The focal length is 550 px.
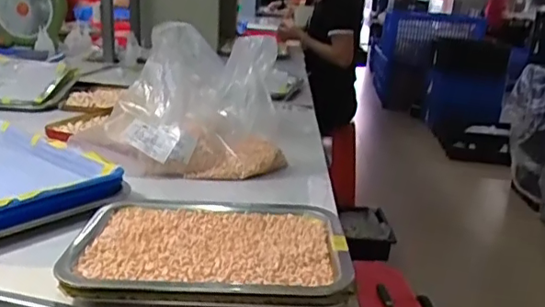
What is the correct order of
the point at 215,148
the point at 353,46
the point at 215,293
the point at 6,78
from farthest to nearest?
the point at 353,46 > the point at 6,78 > the point at 215,148 > the point at 215,293

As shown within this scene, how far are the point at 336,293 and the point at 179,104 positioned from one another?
1.470 ft

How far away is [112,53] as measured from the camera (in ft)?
5.08

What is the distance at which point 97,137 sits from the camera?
0.76 meters

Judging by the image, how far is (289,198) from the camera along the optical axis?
0.83 m

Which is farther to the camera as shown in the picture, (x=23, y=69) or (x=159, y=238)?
(x=23, y=69)

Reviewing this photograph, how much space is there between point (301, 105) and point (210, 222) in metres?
0.68

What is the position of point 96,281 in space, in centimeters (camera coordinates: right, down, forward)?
(-14.5, 10.5, 45.4)

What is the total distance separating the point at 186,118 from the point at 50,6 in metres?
1.04

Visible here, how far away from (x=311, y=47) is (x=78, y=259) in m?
1.53

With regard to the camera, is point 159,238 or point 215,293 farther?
point 159,238

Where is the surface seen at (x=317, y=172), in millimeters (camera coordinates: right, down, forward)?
(70, 29, 862)

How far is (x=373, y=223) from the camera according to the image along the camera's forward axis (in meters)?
1.99

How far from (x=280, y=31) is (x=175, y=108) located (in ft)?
4.03

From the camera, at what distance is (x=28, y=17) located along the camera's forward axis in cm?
163.1

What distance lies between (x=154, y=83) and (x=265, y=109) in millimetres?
175

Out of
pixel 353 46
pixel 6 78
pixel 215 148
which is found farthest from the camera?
pixel 353 46

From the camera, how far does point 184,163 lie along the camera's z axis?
30.42 inches

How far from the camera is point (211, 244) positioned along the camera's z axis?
54.2 centimetres

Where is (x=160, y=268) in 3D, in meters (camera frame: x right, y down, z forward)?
(-0.100, 0.103, 0.492)

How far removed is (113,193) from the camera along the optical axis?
0.67m

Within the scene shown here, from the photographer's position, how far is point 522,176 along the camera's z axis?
2674 mm
